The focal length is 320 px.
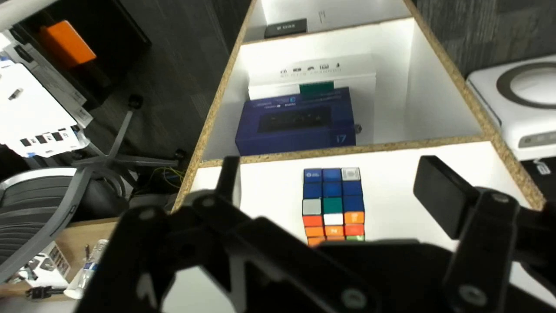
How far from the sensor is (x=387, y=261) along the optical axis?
0.088 meters

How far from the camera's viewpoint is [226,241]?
96 millimetres

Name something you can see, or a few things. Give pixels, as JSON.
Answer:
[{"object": "cube", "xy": [332, 192]}]

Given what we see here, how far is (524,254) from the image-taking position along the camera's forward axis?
0.116 meters

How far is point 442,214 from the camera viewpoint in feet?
0.454

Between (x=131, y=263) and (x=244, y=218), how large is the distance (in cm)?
3.3

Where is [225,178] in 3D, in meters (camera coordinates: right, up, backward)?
(-0.022, -0.009, -0.132)

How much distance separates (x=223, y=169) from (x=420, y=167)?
0.097 m

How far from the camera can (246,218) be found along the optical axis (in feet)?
0.324

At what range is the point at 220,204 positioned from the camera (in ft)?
0.365

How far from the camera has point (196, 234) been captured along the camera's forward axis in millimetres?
111

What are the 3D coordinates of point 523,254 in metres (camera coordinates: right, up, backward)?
(0.089, -0.035, -0.116)

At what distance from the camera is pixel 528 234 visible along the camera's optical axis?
112mm

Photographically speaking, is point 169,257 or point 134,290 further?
point 169,257

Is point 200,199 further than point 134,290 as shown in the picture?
Yes

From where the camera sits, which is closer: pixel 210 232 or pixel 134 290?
pixel 134 290

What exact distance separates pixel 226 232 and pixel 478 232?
0.236 feet

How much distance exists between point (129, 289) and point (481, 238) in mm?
92
